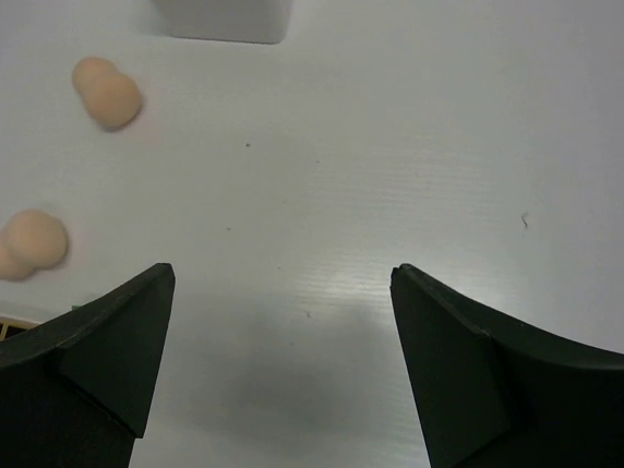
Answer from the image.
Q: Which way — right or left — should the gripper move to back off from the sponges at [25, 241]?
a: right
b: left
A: a
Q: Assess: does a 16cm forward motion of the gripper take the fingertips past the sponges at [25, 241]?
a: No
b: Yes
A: b
